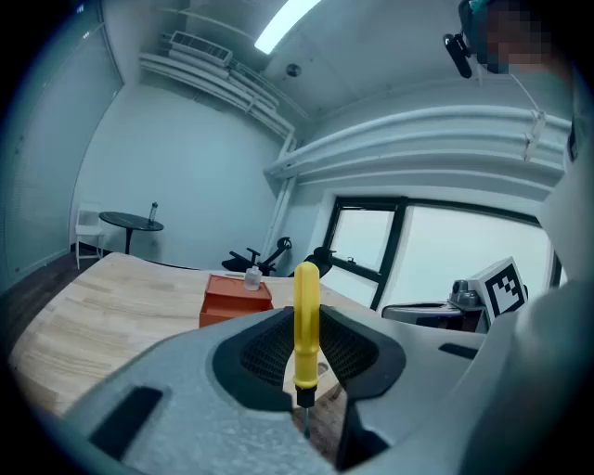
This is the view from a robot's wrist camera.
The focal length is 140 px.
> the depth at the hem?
I don't see the hem anywhere in the frame.
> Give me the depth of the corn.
I can't find the corn in this picture.
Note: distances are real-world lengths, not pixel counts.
> How far is the spot at column 268, row 134 located from the spot at column 419, row 276?
10.0 feet
> Is a screwdriver in the frame? True or false?
True
